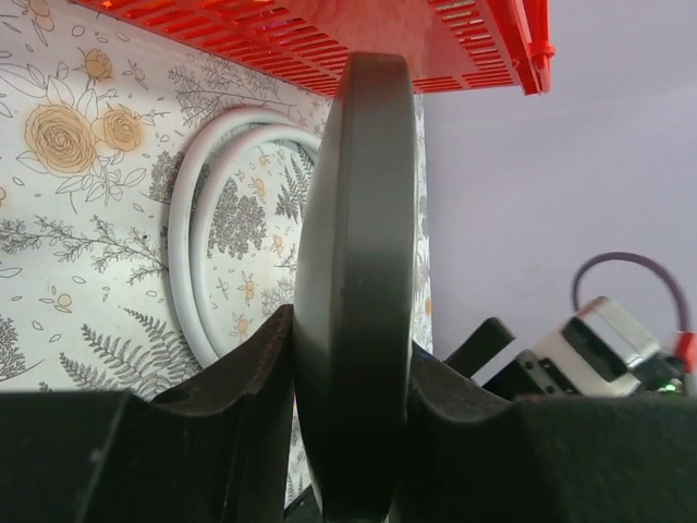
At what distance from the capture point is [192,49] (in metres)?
0.330

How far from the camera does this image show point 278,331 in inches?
4.54

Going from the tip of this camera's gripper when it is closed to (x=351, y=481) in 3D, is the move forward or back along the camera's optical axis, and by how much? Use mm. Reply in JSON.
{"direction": "back", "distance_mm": 69}

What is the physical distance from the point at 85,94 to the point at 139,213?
78mm

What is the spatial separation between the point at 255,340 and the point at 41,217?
0.195 metres

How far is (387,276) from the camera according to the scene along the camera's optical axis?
0.236 ft

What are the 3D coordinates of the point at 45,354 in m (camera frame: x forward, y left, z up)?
(0.233, 0.163, -0.049)

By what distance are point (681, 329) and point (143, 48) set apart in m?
0.890

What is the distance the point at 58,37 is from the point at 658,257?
881mm

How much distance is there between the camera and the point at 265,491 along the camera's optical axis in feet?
0.256

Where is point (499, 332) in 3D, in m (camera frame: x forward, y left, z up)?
(0.292, -0.109, -0.046)

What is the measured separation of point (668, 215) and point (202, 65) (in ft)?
2.564

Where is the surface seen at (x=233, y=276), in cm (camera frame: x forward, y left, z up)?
(36.7, 9.1, -0.9)

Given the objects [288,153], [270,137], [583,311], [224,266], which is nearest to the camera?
[583,311]

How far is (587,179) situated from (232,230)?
27.43 inches

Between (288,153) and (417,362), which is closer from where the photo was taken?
(417,362)

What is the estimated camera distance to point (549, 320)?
32.70 inches

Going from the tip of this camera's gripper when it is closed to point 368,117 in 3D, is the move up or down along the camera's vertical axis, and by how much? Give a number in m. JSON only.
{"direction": "up", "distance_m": 0.046}

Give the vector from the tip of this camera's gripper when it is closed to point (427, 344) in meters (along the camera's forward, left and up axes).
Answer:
(0.720, -0.179, -0.143)

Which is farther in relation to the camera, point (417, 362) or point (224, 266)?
point (224, 266)

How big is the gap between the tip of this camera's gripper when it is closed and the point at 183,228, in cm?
19.4

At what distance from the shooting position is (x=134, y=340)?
282mm

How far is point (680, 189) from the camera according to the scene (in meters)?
0.715

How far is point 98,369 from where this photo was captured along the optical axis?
0.260 m

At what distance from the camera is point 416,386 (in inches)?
3.21

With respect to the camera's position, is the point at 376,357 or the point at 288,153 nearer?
the point at 376,357

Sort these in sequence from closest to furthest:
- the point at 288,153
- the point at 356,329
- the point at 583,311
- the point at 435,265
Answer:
1. the point at 356,329
2. the point at 583,311
3. the point at 288,153
4. the point at 435,265
